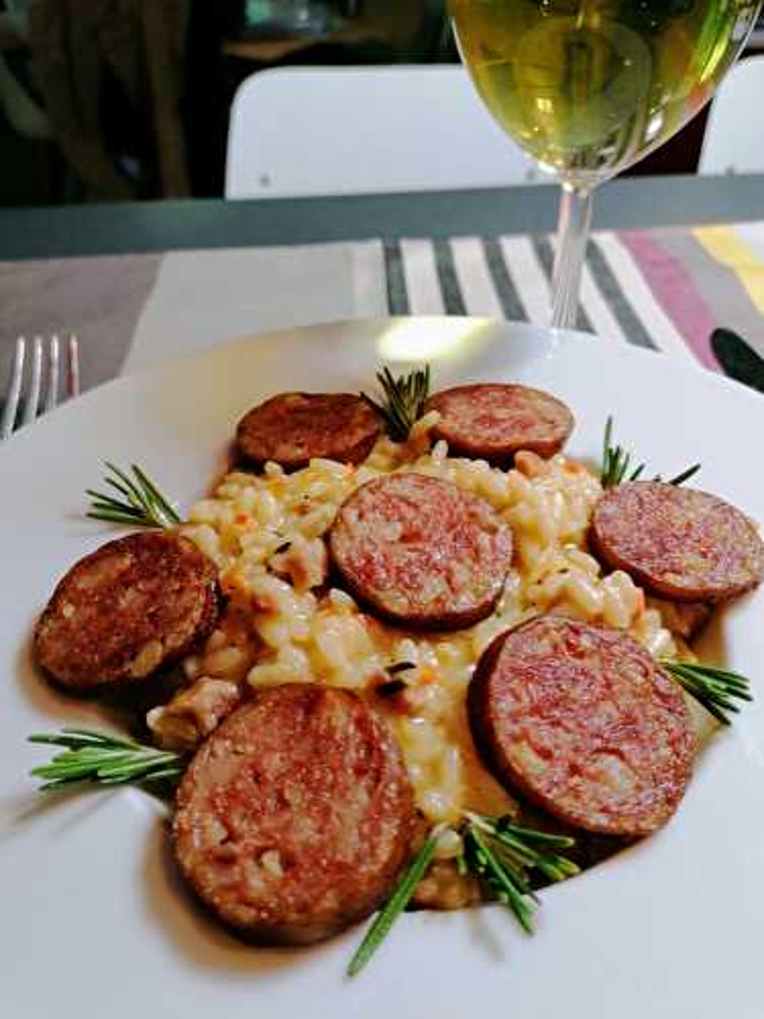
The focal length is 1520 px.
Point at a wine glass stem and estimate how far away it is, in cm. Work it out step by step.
Position in the image: (571, 253)
Endpoints: (563, 327), (577, 188)
Apparent size = sqrt((577 - 563)^2 + (327 - 188)^2) = 140 px
True size: about 5.0 cm
Distance = focal length * true size / apparent size = 1520 * 5.0 / 140 = 54.3 cm
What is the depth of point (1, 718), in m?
0.397
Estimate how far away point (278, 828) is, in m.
0.365
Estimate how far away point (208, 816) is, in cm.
36.9
